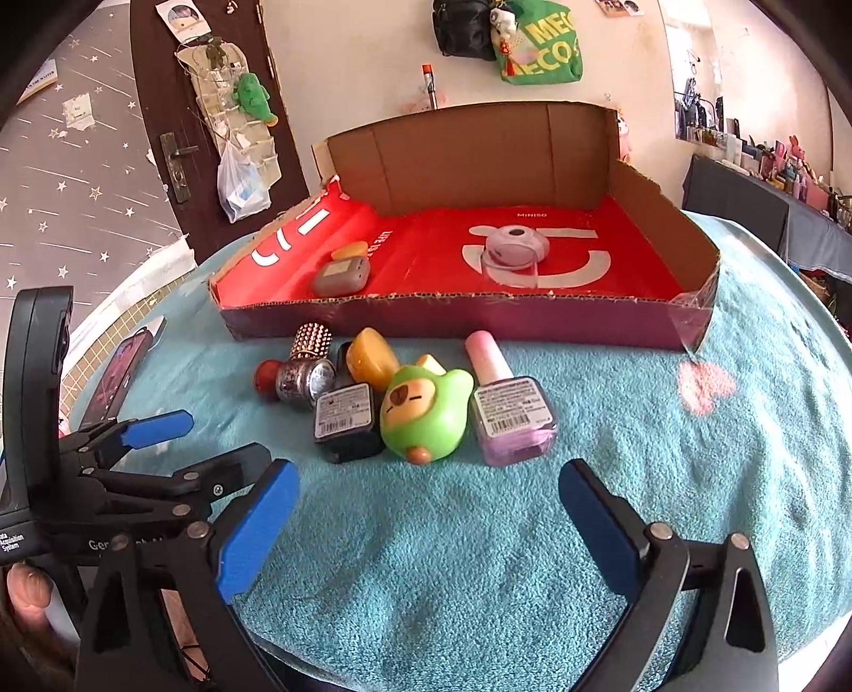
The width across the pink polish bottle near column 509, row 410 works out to 1.3 in.
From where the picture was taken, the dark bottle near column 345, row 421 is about 5.9 in away.
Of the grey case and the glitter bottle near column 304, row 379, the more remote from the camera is the grey case.
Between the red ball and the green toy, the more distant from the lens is the red ball.
